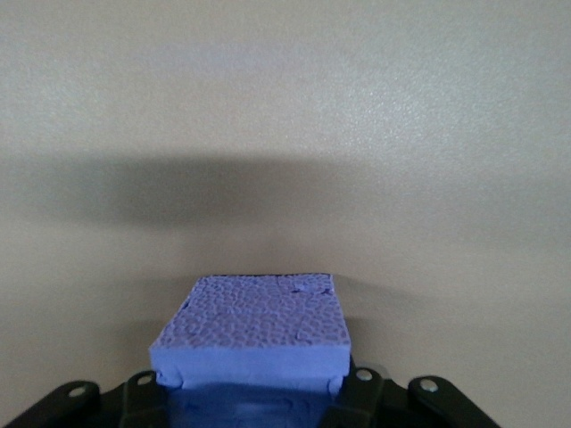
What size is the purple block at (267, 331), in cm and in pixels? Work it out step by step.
Physical span ≈ 6.3 cm
Edges: (164, 328), (348, 334)
Span in the image = √((348 − 164)² + (334 − 328)²) = 184 px
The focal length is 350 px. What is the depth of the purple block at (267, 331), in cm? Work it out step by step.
Distance = focal length × physical span ÷ span in the image = 350 × 6.3 ÷ 184 = 12.0 cm
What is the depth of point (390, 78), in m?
0.138
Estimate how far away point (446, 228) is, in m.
0.149
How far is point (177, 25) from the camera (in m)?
0.138
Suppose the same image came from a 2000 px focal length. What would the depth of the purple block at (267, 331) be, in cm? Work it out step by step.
Distance = focal length × physical span ÷ span in the image = 2000 × 6.3 ÷ 184 = 68.5 cm
